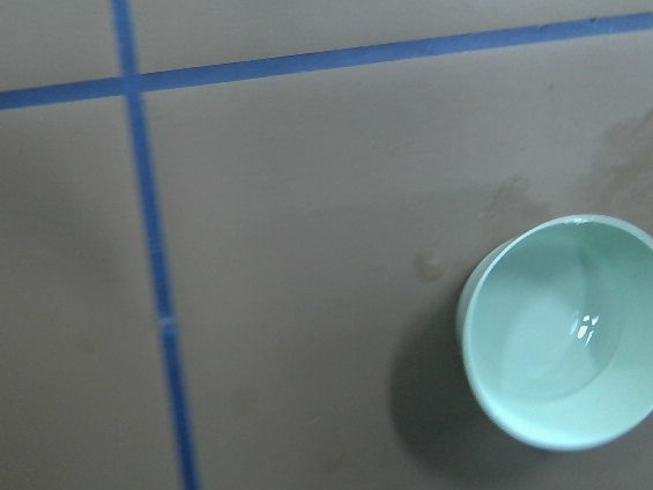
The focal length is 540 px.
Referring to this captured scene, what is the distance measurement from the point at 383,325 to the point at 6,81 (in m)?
0.247

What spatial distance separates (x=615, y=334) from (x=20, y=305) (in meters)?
0.339

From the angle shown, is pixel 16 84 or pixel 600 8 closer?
pixel 16 84

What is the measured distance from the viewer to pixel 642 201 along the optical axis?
0.324m

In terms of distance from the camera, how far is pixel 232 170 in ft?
0.986

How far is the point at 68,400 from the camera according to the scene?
0.300m

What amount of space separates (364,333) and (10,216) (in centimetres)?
20.7

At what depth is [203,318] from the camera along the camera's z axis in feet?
0.998

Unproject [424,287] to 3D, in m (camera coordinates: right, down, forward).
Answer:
(0.057, 0.025, 0.315)

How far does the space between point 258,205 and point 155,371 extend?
11.1cm

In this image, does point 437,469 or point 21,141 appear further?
point 437,469

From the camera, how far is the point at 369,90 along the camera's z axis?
30.5 centimetres

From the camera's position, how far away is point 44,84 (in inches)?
11.34

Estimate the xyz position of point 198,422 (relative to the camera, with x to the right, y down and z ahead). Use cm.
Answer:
(-7.4, 10.2, 30.8)

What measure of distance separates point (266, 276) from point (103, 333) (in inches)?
3.81

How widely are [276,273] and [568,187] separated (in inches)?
7.00

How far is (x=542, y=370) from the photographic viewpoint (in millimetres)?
317

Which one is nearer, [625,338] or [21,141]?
[21,141]

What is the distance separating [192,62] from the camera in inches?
11.61

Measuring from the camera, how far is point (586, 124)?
0.318 m

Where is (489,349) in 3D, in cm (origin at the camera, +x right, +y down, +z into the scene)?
(9.5, 6.1, 31.5)
